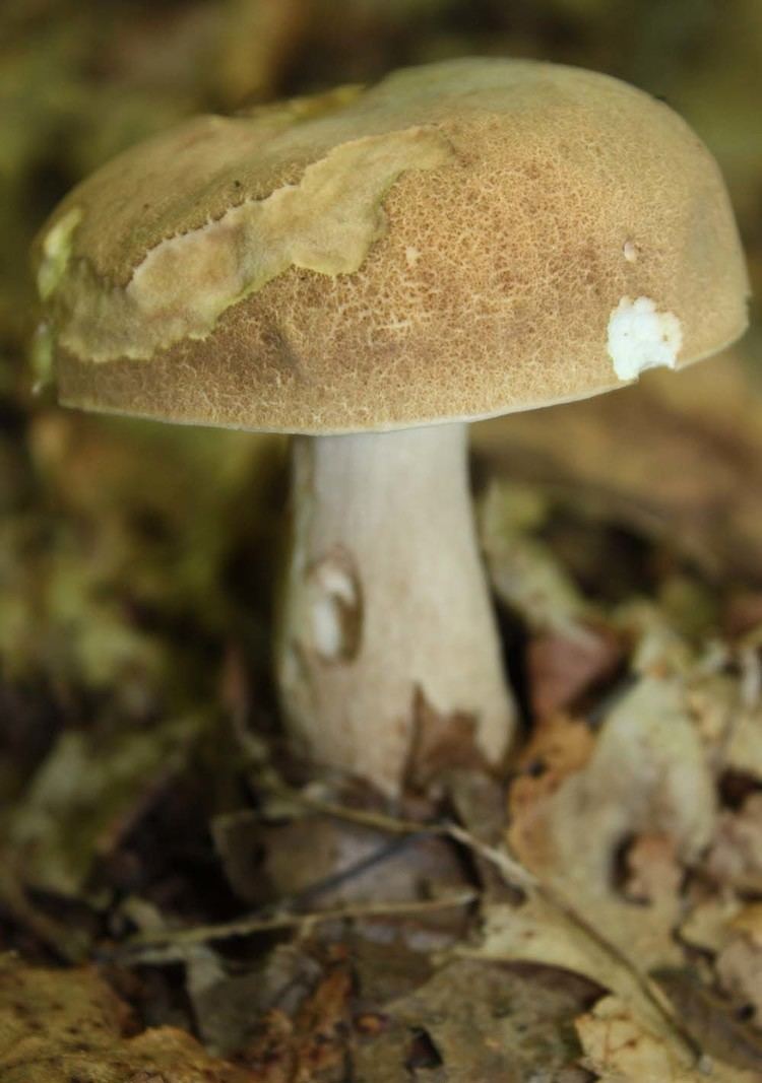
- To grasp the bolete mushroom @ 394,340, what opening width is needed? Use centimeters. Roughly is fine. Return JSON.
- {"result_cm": 9}
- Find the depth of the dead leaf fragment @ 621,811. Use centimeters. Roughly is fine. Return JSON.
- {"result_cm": 23}
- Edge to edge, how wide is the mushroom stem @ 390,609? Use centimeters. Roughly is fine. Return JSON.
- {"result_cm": 3}
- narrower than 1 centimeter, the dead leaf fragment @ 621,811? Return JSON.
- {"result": false}
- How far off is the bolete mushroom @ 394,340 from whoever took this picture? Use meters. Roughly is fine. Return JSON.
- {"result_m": 0.17}
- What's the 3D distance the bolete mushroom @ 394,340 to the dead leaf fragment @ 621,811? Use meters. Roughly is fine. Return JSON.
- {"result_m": 0.09}
